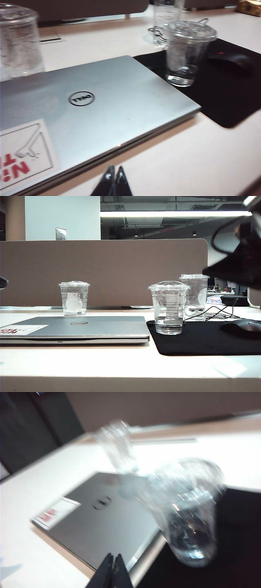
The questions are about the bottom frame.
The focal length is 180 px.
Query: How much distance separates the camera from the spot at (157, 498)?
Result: 19.0 centimeters
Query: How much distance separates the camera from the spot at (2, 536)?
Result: 48.1 centimeters
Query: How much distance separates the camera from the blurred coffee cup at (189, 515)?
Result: 18.1 centimeters
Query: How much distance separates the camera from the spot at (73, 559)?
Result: 32.1 centimeters
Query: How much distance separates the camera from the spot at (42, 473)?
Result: 85.4 centimeters
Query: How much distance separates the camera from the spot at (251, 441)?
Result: 43.6 centimeters
